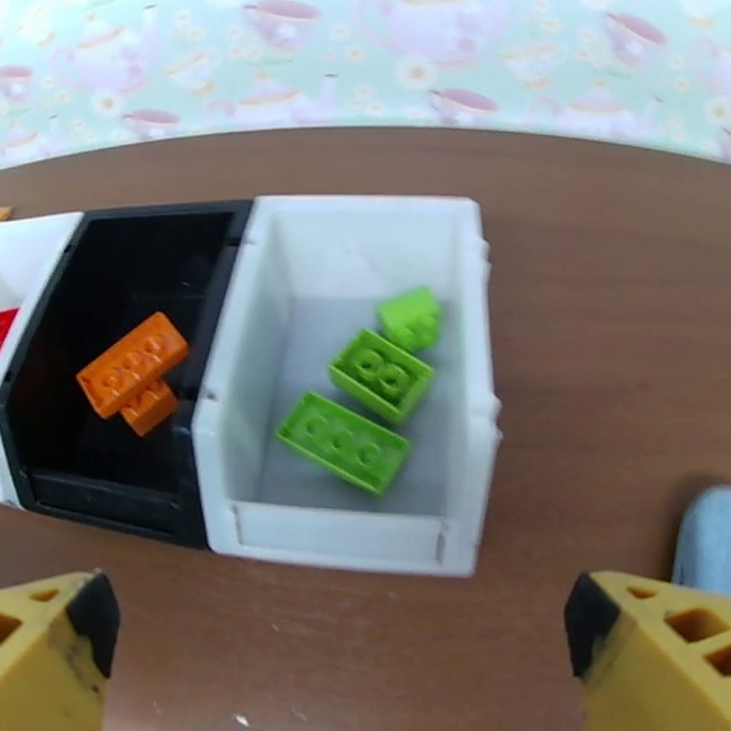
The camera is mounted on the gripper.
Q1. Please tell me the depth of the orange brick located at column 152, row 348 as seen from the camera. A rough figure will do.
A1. 29 centimeters.

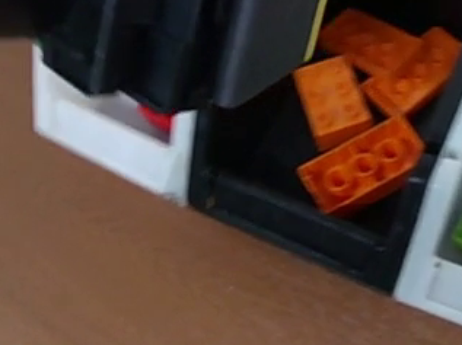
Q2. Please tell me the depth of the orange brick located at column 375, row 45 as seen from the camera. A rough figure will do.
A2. 37 centimeters.

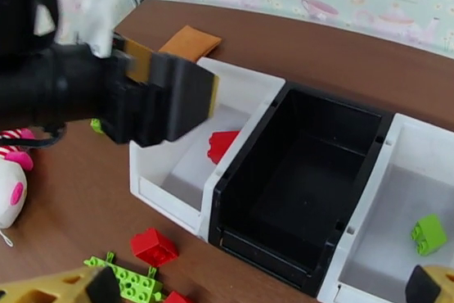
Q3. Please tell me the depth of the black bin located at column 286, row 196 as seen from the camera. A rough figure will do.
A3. 37 centimeters.

